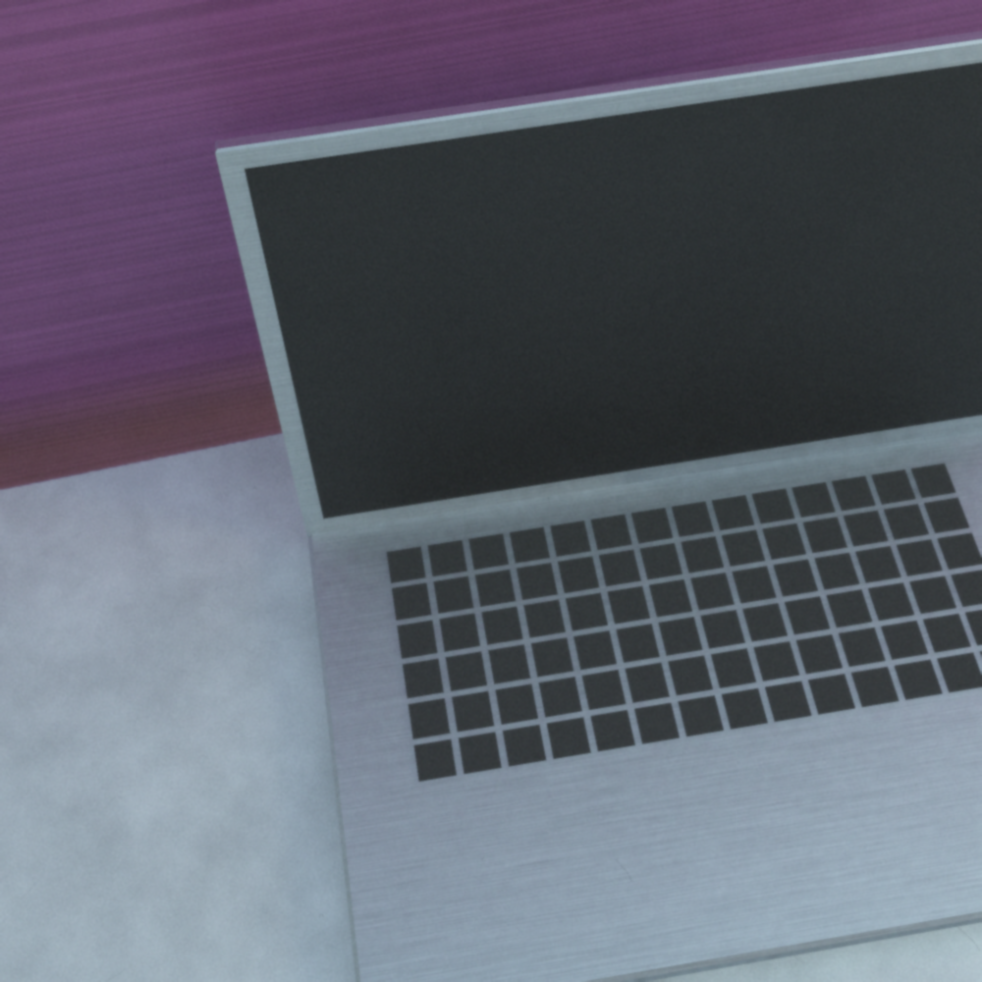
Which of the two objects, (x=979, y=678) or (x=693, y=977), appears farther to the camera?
(x=979, y=678)

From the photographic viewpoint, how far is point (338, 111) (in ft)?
1.945

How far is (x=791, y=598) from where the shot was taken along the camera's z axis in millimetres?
638

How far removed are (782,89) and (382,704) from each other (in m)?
0.299

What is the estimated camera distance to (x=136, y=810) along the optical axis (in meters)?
0.611

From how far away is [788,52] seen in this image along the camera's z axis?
0.620 metres

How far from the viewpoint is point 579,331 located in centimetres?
60.4

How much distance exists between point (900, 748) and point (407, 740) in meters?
0.206

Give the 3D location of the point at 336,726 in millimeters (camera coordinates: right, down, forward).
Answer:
(-66, 101, 615)

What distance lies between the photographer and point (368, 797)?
597 millimetres

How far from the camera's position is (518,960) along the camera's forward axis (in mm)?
560

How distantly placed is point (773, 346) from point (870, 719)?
16.5 centimetres

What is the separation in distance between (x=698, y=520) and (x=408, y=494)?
134mm

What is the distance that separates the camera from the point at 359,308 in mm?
579

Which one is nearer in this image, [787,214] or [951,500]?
[787,214]

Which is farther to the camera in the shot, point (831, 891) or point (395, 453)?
point (395, 453)

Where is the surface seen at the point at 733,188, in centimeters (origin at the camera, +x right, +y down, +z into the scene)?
(9.5, -11.9, 56.5)
